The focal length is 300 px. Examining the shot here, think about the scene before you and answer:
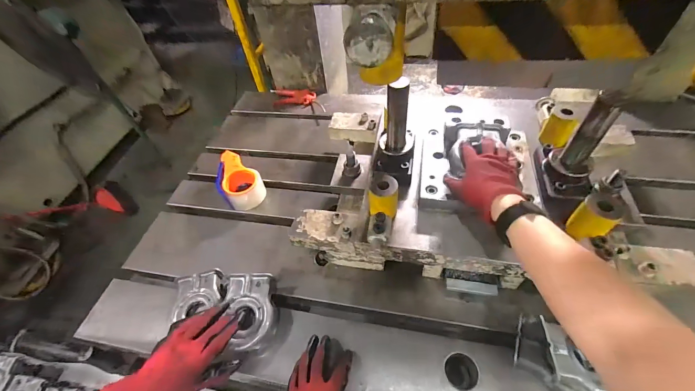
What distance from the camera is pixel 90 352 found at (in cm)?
57.7

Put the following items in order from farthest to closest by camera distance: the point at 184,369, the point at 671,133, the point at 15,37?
the point at 15,37 → the point at 671,133 → the point at 184,369

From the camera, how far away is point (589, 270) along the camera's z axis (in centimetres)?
30.6

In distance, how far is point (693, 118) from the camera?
847 mm

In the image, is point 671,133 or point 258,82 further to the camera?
point 258,82

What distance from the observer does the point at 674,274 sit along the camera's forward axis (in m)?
0.46

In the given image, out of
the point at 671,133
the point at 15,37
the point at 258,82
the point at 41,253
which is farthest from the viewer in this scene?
the point at 41,253

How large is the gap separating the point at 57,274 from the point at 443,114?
2.73m

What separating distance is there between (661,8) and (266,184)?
70.2 cm

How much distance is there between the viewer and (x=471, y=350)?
503mm

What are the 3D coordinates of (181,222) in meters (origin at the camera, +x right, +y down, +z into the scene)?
(-0.382, 0.061, 0.701)

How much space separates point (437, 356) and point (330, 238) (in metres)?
0.26

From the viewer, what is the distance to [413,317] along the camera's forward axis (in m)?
0.55

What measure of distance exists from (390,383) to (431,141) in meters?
0.45

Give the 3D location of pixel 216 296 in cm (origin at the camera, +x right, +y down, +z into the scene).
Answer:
(-24.9, 19.1, 57.8)

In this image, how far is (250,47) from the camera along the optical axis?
1.21 metres

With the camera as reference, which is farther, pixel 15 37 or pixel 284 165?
pixel 15 37

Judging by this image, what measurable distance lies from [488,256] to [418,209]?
0.465 feet

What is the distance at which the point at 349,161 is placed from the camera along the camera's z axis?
64.8 cm

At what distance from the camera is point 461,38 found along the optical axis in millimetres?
323

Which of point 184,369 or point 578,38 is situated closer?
point 578,38

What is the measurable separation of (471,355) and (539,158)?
39.0 cm

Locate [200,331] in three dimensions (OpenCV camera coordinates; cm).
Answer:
(-22.6, 21.0, 46.9)
